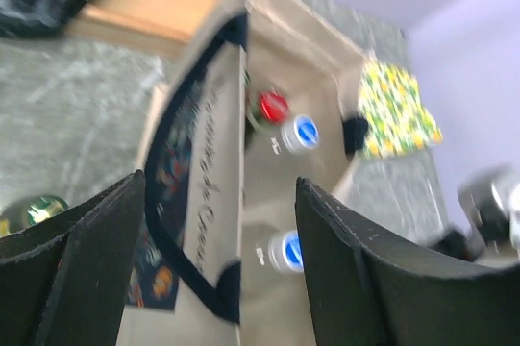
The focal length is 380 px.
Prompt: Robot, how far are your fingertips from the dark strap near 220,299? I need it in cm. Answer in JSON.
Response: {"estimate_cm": 11.2}

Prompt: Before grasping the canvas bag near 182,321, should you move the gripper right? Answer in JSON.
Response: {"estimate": false}

